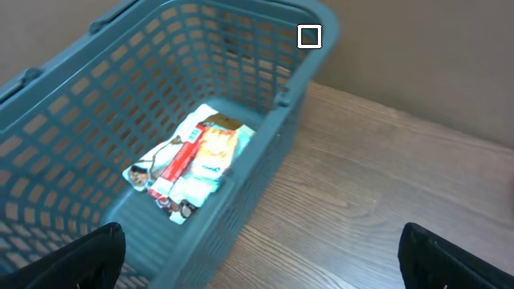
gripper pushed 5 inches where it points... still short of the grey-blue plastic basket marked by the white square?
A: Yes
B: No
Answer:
A: Yes
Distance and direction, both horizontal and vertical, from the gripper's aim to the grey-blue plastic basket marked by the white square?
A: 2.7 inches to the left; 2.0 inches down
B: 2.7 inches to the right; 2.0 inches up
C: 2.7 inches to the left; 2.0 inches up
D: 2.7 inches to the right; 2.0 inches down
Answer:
B: 2.7 inches to the right; 2.0 inches up
